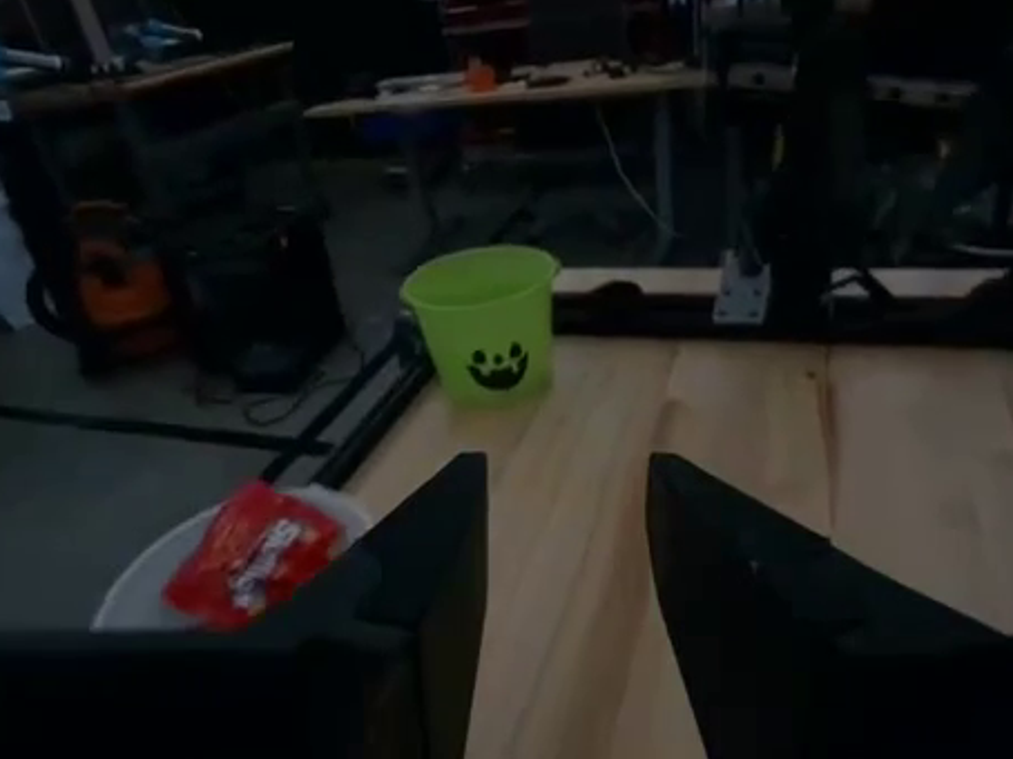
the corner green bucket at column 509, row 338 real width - 12.1 cm
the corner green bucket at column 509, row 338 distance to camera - 66.2 cm
